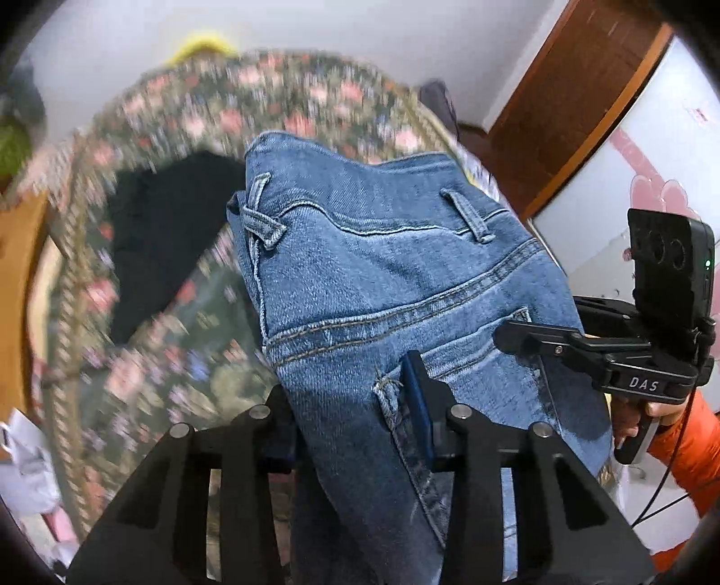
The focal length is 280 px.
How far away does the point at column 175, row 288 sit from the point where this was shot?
It's 25.4 centimetres away.
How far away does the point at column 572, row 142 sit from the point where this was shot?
It's 116.6 centimetres away.
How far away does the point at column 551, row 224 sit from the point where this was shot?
It's 117.6 centimetres away.
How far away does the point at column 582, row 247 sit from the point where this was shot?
It's 103.0 centimetres away.
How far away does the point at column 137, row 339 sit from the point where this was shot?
It's 22.7 centimetres away.
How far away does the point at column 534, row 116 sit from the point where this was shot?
It's 140.4 centimetres away.
